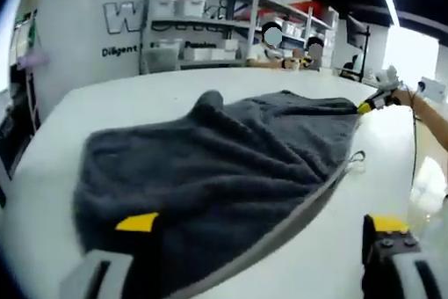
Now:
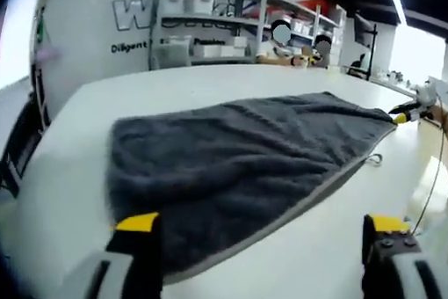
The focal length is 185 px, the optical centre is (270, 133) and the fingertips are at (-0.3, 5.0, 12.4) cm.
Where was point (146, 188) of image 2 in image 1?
[111, 212]
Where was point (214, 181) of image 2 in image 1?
[180, 207]
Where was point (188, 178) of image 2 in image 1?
[154, 203]
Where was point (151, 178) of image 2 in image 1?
[117, 201]
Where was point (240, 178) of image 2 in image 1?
[209, 204]
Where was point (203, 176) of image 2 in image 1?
[170, 200]
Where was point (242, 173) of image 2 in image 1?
[211, 198]
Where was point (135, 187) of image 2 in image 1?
[100, 211]
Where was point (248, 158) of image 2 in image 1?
[221, 180]
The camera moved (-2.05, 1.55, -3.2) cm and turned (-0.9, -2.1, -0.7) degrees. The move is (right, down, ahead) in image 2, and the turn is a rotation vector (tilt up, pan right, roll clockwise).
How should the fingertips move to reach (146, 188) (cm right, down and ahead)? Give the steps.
Same point in image 1: (111, 212)
Lens distortion: too large to triangulate
Depth ≈ 15.5 cm
Right of the camera ≈ -12.9 cm
Down from the camera ≈ 5.8 cm
From the fingertips = (right, down, depth) - fingertips = (-12.9, 5.8, 15.5) - (-0.3, 5.0, 12.4) = (-12.6, 0.8, 3.1) cm
Between the fingers? no
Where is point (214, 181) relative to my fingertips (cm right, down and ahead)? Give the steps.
Same point in image 1: (180, 207)
Lens distortion: too large to triangulate
Depth ≈ 19.2 cm
Right of the camera ≈ -6.1 cm
Down from the camera ≈ 5.3 cm
From the fingertips = (right, down, depth) - fingertips = (-6.1, 5.3, 19.2) - (-0.3, 5.0, 12.4) = (-5.8, 0.3, 6.8) cm
Between the fingers? no
